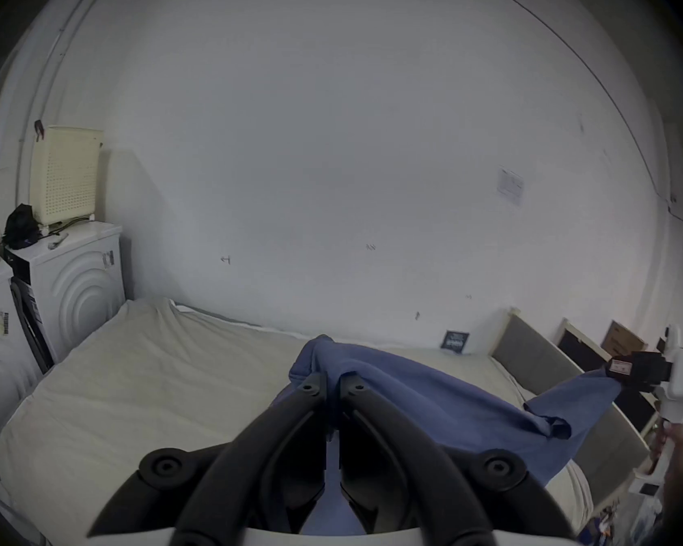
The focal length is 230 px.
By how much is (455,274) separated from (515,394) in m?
0.695

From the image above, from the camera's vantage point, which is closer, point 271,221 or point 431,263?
point 271,221

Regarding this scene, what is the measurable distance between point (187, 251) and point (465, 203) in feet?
4.503

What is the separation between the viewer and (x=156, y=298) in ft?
2.874

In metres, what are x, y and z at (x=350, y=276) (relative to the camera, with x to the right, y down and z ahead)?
(0.039, 0.016, 1.057)

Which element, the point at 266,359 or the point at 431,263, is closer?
the point at 266,359

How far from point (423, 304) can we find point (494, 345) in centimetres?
58.8

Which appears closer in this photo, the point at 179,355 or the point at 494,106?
the point at 179,355

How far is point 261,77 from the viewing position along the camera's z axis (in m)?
0.741

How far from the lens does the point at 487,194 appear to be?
97.7 centimetres

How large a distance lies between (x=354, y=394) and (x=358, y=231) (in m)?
0.945

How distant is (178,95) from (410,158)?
116.8cm

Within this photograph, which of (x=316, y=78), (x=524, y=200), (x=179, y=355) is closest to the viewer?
(x=179, y=355)

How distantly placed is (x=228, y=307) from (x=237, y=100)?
3.279ft

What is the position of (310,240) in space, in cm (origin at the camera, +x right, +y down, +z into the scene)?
(-13.4, -14.3, 99.5)

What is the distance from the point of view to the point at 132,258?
3.101 ft

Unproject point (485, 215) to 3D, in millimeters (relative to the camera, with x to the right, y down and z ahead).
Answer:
(736, -291, 1009)

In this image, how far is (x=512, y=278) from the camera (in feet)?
3.717

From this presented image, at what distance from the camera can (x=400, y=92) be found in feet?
2.650

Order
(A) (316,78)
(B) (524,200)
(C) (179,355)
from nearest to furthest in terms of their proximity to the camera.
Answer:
(C) (179,355) < (A) (316,78) < (B) (524,200)

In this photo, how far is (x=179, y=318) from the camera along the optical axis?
832 millimetres

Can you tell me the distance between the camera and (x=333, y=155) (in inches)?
34.98

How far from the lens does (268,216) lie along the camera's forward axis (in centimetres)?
94.8
